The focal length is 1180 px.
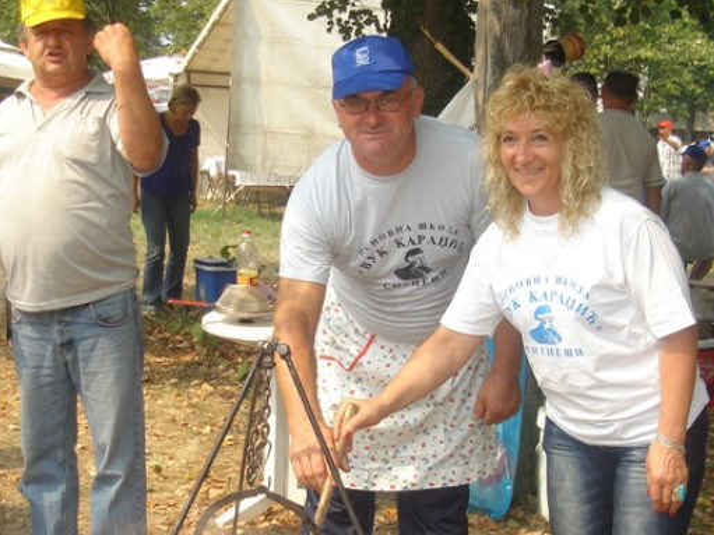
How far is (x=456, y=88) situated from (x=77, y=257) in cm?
501

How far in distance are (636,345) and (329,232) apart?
1.01 m

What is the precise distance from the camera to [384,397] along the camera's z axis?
10.7 feet

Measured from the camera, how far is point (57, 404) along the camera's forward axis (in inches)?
167

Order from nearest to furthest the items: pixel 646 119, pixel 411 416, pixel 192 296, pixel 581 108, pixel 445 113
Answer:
pixel 581 108 → pixel 411 416 → pixel 445 113 → pixel 192 296 → pixel 646 119

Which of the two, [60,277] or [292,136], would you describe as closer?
[60,277]

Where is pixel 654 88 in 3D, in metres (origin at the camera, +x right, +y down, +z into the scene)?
(9.03, -5.42, 36.49)

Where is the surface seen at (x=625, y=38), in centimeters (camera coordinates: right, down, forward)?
(652, -557, 2926)

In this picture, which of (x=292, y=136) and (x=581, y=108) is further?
(x=292, y=136)

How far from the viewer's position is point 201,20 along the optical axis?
3228 cm

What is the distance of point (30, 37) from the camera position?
3960 millimetres

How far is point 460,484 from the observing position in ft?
12.5

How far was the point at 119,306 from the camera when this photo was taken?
4.10m

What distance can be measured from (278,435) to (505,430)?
1107 millimetres

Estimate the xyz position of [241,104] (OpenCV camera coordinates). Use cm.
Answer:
(-127, -178, 1291)

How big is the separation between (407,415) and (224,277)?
5585 mm

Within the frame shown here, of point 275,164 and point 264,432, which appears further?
point 275,164

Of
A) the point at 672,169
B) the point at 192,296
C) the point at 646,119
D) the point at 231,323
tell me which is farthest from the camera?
the point at 646,119

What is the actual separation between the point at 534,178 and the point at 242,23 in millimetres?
10131

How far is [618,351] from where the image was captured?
9.91ft

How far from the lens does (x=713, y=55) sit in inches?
1416

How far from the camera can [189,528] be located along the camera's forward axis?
5470 mm

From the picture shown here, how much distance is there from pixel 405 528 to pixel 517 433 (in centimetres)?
180
